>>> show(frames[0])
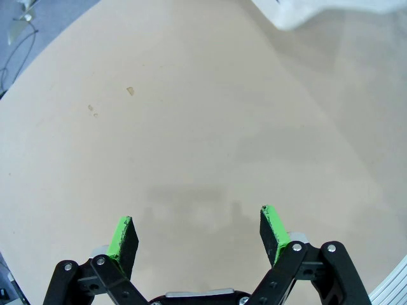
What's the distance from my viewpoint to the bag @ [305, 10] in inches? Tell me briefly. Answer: Roughly 10.0 in from the viewpoint.
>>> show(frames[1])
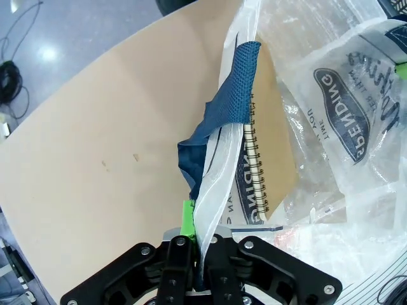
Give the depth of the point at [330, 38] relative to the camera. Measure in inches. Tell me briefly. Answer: Estimated at 12.6 in.
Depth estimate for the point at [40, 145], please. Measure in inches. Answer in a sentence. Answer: I'd say 14.4 in.
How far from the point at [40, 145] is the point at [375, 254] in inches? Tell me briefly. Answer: Approximately 27.0 in.
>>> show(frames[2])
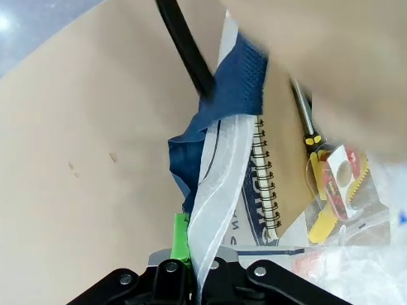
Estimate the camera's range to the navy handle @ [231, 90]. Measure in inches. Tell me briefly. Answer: 4.6 in.
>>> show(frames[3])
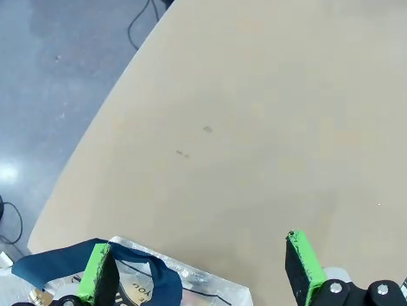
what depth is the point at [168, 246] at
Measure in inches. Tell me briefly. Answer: 18.9 in from the camera.
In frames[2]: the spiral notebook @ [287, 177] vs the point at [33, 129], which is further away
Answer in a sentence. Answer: I'd go with the point at [33, 129].
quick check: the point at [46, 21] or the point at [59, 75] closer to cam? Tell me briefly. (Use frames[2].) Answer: Going with the point at [59, 75].
